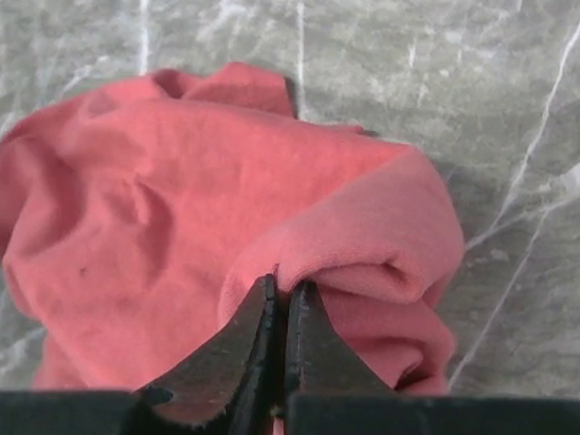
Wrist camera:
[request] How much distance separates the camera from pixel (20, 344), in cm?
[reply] 41 centimeters
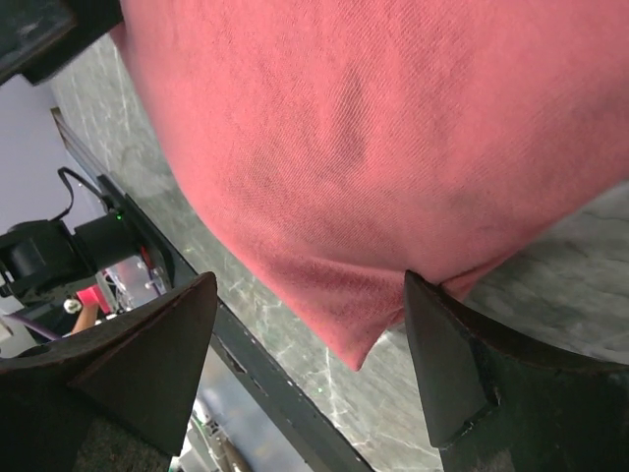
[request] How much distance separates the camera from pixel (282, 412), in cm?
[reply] 37 centimeters
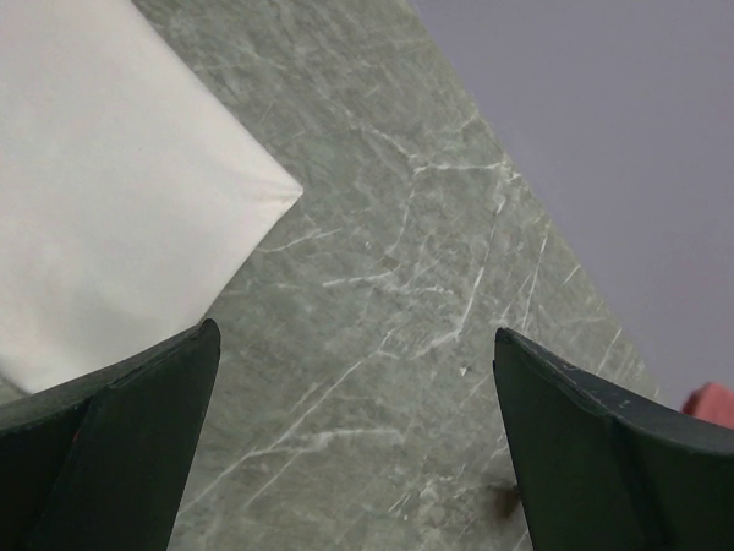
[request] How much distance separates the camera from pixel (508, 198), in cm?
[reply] 62 centimeters
